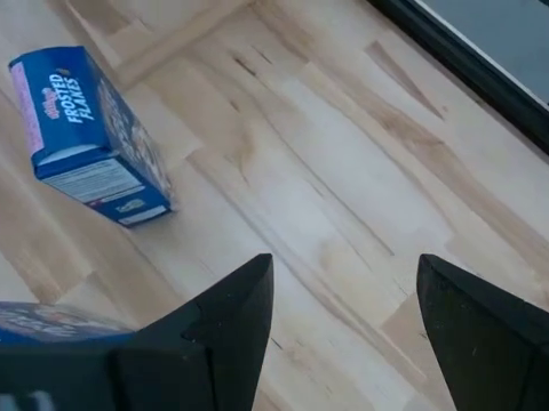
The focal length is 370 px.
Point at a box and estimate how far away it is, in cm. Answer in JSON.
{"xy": [95, 159], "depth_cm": 19.1}
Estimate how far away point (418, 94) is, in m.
0.351
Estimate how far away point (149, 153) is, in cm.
27.8
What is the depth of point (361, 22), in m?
0.372
